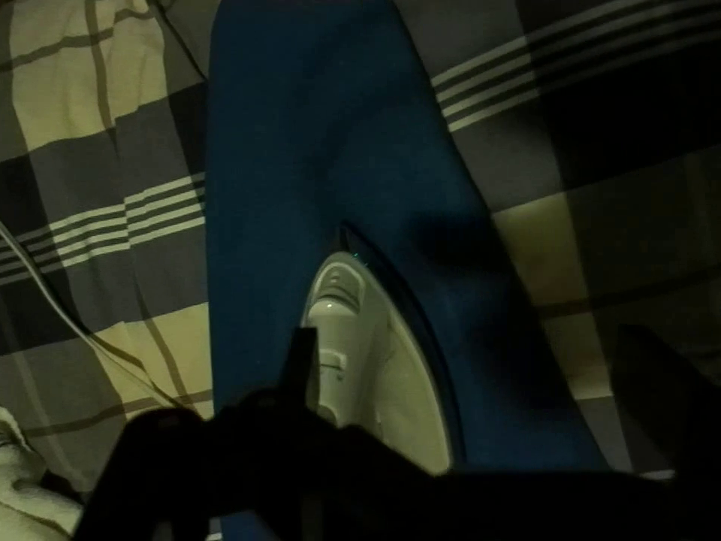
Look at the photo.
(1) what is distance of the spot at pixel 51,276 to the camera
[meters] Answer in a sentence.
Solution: The spot at pixel 51,276 has a depth from the camera of 0.476 meters.
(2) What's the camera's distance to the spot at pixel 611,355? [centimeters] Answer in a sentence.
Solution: Along the camera's viewing axis, the spot at pixel 611,355 is 37.2 centimeters out.
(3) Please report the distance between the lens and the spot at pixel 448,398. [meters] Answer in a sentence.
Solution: The z-distance from the camera to the spot at pixel 448,398 is 0.385 meters.
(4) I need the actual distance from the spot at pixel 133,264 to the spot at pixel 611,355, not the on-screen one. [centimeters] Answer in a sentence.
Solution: The vector from the spot at pixel 133,264 to the spot at pixel 611,355 has a length of 36.9 centimeters.
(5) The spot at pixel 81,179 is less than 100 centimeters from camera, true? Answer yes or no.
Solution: yes
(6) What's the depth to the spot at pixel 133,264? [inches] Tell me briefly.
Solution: The spot at pixel 133,264 sits 17.7 inches from the camera.
